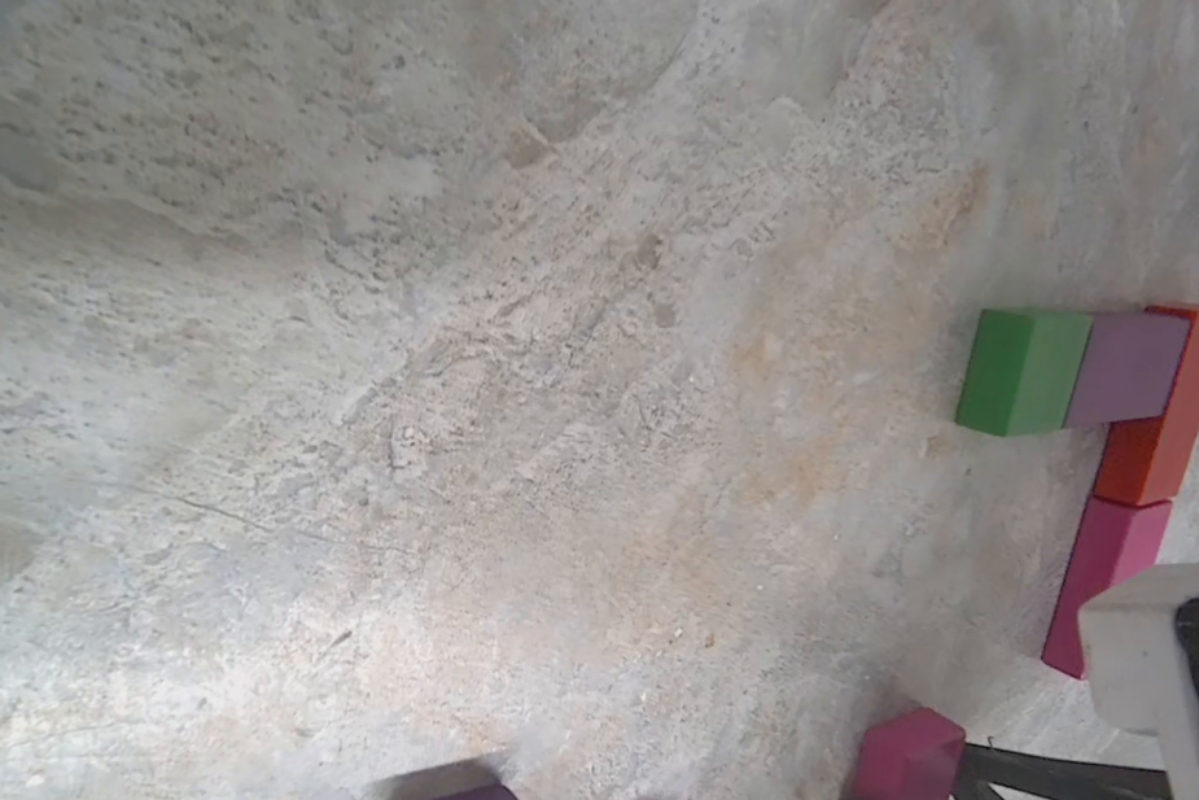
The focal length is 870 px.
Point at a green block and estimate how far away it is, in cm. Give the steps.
Location: (1022, 370)
Edge pixels: (971, 356), (1074, 383)
Apparent size = √((1074 − 971)² + (383 − 356)²) = 106 px
Physical size ≈ 3.0 cm
Depth = focal length × physical size / apparent size = 870 × 3.0 / 106 = 24.6 cm
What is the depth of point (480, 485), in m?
0.168
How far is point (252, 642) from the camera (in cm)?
15.3
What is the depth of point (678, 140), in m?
0.167
